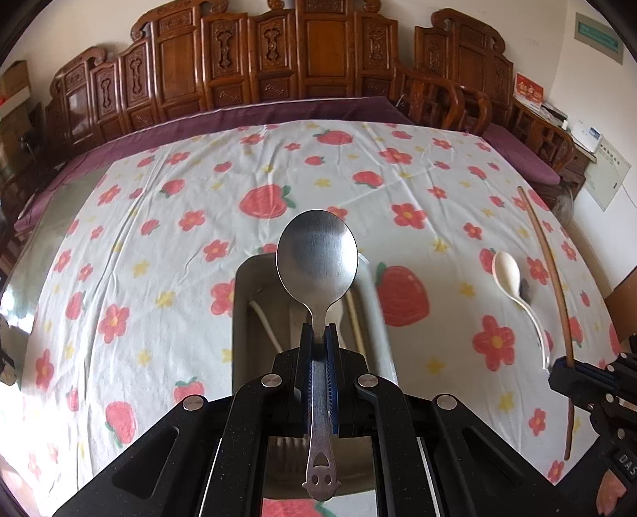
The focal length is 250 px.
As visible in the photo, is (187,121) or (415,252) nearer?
(415,252)

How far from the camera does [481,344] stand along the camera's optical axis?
0.230 meters

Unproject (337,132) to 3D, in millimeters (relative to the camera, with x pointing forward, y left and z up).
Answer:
(518, -41, 284)

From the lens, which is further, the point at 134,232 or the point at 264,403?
the point at 134,232

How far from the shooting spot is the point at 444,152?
0.497 metres

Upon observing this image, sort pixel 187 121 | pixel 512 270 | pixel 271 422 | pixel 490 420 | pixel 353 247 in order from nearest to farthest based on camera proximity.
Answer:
pixel 271 422 → pixel 353 247 → pixel 490 420 → pixel 512 270 → pixel 187 121

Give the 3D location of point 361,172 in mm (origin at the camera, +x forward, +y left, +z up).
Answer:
(416, -74, 149)

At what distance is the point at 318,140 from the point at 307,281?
0.439 meters

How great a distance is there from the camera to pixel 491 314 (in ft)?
0.832

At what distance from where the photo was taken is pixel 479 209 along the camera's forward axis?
37.5 centimetres

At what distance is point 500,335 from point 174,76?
4.780 ft

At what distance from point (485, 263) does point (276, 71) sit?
1143 millimetres

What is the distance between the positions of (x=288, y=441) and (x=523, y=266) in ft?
1.295

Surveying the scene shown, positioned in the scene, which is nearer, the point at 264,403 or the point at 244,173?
the point at 264,403

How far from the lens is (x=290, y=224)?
0.437 ft

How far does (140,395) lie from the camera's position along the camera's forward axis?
187 millimetres

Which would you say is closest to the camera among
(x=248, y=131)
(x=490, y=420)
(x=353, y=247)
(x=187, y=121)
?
(x=353, y=247)

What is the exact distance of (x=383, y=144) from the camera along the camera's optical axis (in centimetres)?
49.1

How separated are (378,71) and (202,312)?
1.257 metres

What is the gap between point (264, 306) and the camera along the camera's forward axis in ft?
0.835

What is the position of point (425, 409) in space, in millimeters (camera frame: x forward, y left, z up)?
(68, -36, -50)

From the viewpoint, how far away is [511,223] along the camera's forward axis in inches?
14.17

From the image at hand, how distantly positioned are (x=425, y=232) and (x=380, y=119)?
741 millimetres
